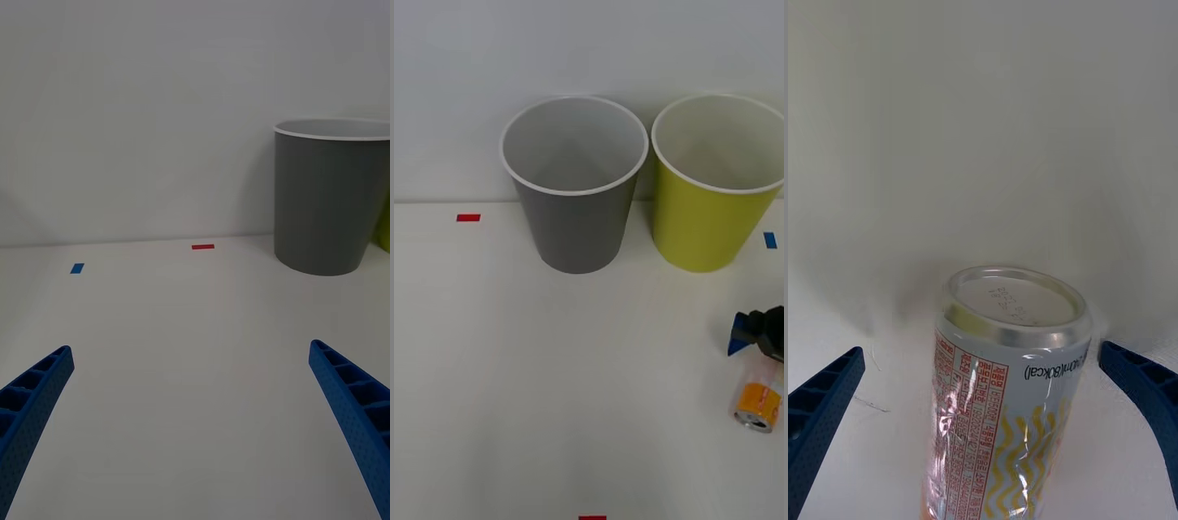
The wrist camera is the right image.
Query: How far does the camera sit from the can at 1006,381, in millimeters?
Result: 85 millimeters
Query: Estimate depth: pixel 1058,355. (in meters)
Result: 0.085 meters
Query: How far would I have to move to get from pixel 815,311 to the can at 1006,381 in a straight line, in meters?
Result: 0.111 meters
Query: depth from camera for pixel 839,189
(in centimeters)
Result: 13.1 centimeters
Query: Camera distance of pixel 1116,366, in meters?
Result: 0.123 meters
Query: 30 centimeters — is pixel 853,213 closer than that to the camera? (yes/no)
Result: yes
